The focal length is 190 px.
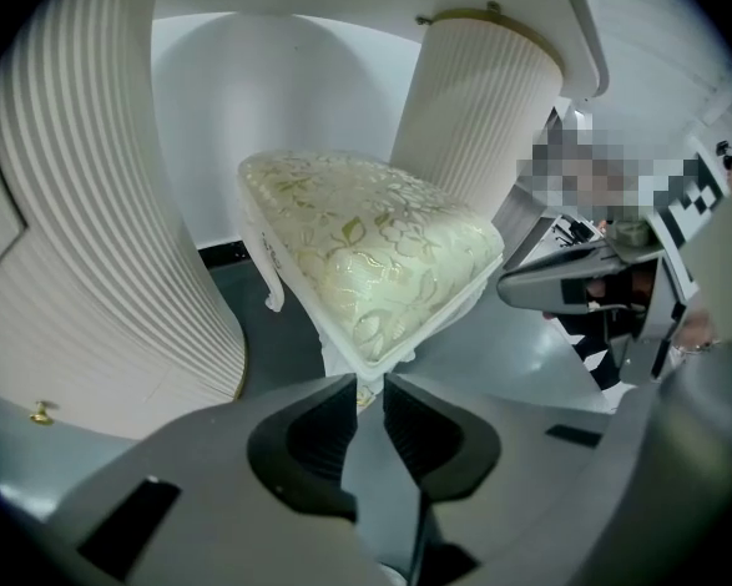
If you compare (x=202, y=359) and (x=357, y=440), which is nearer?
(x=202, y=359)

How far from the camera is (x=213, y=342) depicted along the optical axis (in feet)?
0.947

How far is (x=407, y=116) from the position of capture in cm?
25.9

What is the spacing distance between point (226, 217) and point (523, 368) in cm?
110.6

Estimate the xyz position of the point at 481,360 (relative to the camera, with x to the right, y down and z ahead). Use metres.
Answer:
(0.366, 0.220, 0.525)

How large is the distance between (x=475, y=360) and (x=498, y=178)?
0.507 m

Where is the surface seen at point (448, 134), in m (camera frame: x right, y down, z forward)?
(0.129, -0.250, 0.225)

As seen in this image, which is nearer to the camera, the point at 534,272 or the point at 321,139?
the point at 534,272

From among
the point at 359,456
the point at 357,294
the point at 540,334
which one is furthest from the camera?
the point at 540,334

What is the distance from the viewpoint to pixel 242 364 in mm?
392

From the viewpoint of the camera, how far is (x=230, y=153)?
1.158 ft

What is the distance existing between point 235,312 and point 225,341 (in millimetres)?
196

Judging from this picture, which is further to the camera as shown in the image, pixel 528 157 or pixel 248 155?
pixel 248 155

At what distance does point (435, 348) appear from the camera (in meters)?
0.536

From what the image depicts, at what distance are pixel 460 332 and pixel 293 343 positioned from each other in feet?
1.699

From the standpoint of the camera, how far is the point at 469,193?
0.935 feet

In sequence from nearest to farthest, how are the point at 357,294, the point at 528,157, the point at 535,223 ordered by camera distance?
the point at 357,294
the point at 528,157
the point at 535,223

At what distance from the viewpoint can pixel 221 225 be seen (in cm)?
48.8

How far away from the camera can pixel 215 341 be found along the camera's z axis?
0.962 feet

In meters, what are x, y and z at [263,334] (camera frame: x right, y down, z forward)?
(-0.279, 0.116, 0.476)

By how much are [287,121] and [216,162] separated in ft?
0.701

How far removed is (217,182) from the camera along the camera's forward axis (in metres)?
0.391

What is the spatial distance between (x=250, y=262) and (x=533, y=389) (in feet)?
3.606
